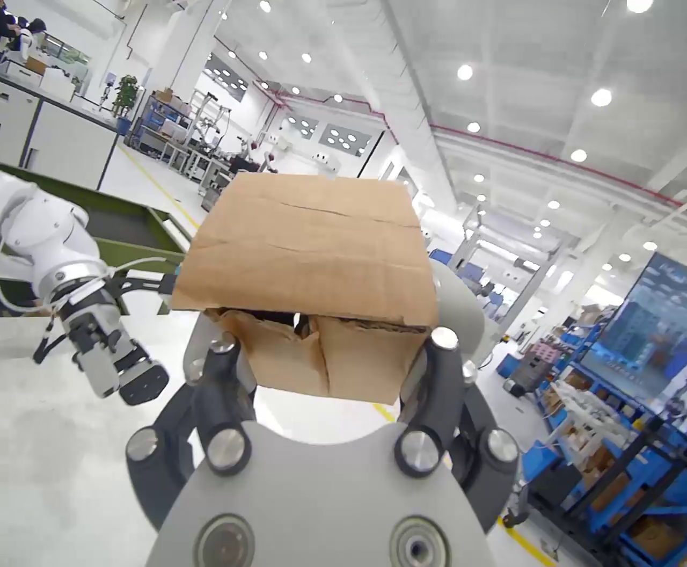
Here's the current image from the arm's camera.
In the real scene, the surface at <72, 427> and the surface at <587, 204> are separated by 22 feet, point to point.
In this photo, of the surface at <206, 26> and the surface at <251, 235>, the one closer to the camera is the surface at <251, 235>.
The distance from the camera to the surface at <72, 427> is 1 foot.
